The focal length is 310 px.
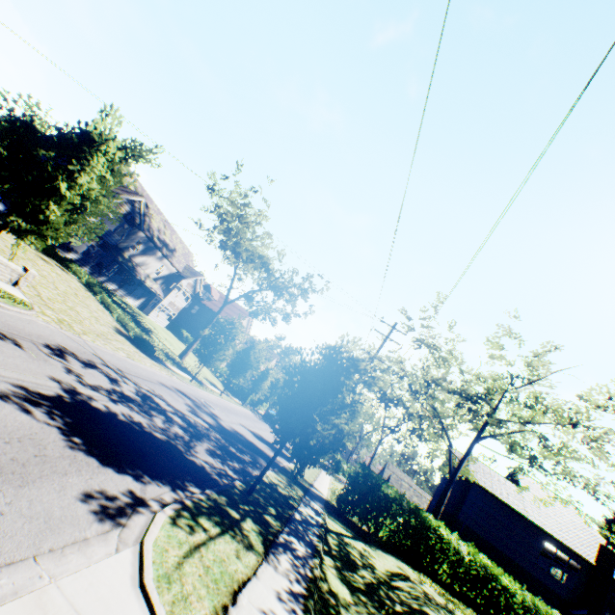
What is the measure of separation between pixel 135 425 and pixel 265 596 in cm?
563

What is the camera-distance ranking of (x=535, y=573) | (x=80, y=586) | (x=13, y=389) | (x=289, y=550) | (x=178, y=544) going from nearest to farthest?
(x=80, y=586), (x=178, y=544), (x=13, y=389), (x=289, y=550), (x=535, y=573)

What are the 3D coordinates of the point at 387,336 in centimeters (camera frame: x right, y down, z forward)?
(557, 205, 2136)

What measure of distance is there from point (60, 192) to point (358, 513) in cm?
2155

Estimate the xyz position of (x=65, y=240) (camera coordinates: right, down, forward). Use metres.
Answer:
(-7.71, -2.12, 9.81)

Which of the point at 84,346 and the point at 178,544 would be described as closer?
the point at 178,544

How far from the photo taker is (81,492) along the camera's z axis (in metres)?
4.88

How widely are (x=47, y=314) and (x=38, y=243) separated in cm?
386

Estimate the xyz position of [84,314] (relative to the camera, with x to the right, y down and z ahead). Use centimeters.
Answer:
(-1297, 43, 1792)

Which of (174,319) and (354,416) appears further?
(174,319)

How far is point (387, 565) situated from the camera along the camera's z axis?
47.1 feet

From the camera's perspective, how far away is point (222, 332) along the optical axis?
2529 cm

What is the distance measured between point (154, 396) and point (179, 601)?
10248mm

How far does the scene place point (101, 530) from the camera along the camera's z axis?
4.45 meters

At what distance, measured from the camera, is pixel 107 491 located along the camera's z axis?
5.34 m

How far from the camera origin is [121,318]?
78.0 feet

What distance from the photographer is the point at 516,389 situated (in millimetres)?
18405

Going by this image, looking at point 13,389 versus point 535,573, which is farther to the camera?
point 535,573

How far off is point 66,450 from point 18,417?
985 mm

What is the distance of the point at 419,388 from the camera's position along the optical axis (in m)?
22.5

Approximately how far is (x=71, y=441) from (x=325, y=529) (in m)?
11.2

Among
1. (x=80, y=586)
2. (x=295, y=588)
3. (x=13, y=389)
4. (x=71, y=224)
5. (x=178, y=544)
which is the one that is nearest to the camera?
(x=80, y=586)

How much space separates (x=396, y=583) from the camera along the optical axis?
12376 mm
